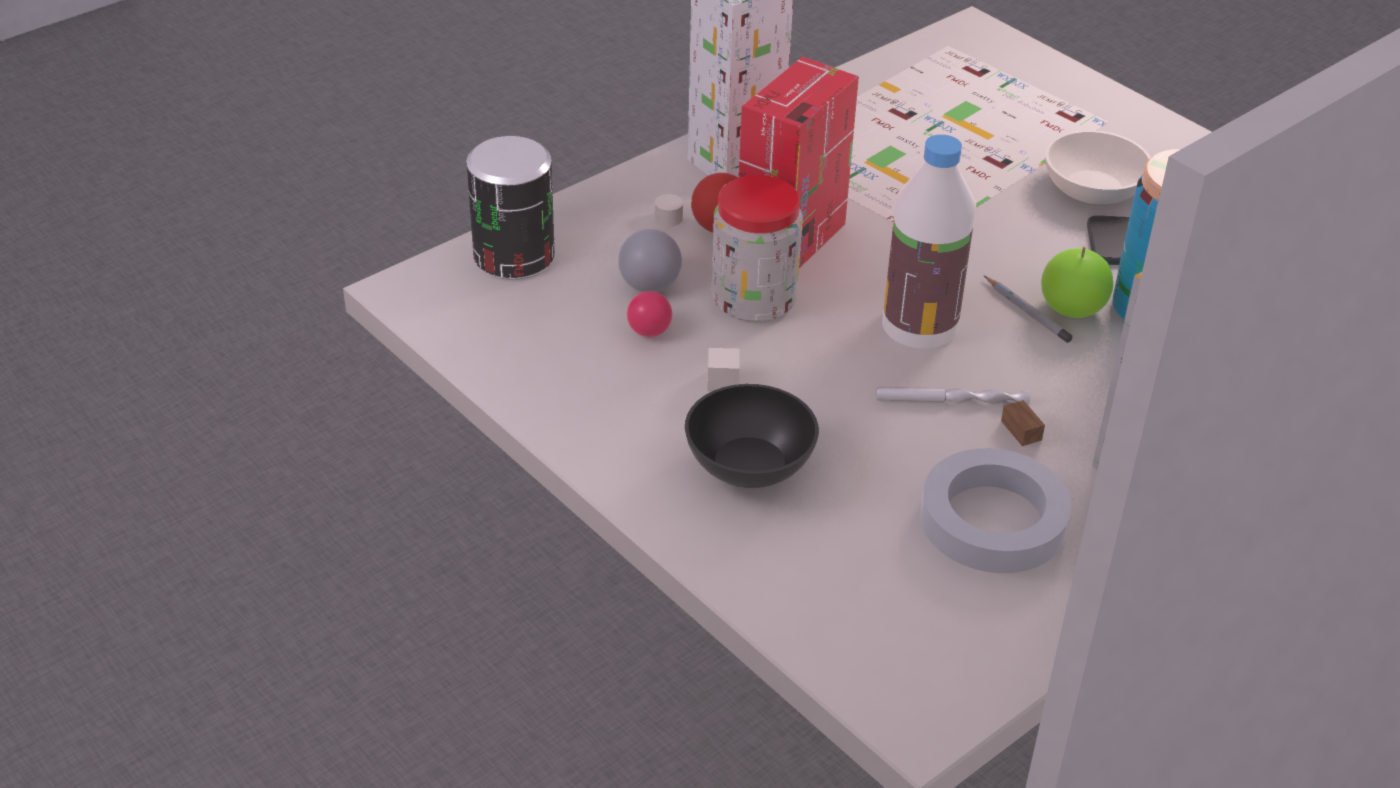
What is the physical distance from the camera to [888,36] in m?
3.205

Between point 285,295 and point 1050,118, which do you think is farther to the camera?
point 285,295

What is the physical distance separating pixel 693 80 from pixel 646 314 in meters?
0.291

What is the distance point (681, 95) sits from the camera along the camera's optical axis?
9.976 feet

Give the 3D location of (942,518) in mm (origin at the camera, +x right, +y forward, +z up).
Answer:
(185, 1390, -95)

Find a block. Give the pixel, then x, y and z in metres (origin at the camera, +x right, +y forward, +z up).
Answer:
(723,367), at (0.020, 1.516, 0.022)

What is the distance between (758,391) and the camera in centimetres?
147.9

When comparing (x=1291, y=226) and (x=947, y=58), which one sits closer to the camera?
(x=1291, y=226)

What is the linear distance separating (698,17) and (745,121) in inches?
6.18

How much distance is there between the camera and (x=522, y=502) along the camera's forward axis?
7.541 ft

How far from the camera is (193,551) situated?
2221 mm

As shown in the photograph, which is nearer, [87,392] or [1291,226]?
[1291,226]

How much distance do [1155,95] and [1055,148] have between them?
138.9 centimetres

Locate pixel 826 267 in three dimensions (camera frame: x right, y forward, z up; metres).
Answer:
(0.116, 1.668, 0.116)

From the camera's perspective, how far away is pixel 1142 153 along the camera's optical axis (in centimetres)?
176.5

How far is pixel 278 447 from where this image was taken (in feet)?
7.759

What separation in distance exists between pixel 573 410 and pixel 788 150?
294mm

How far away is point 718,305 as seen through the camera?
1.608 meters
